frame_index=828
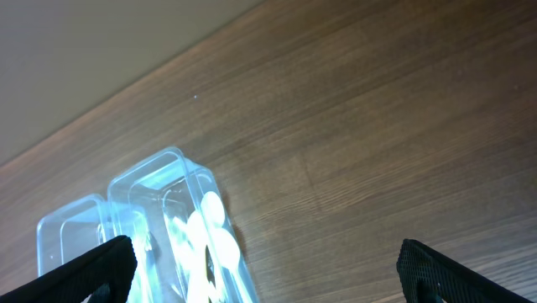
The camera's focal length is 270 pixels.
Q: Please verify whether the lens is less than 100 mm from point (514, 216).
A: nope
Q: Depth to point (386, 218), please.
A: ~360 mm
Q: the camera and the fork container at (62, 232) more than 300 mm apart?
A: yep
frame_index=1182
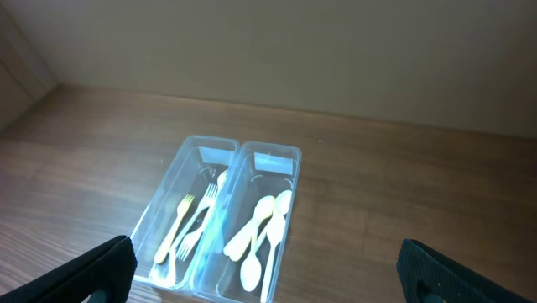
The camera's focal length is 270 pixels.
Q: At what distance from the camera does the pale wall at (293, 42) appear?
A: ~647 mm
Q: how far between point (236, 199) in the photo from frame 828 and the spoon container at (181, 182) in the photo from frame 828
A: ~106 mm
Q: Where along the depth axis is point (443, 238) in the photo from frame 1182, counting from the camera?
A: ~525 mm
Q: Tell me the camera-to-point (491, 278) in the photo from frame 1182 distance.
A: ~476 mm
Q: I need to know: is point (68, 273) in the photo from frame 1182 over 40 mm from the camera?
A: yep
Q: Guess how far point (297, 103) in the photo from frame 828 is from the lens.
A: ~435 mm
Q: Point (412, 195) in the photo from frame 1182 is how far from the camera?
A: ~593 mm
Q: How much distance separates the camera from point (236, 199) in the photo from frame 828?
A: ~429 mm
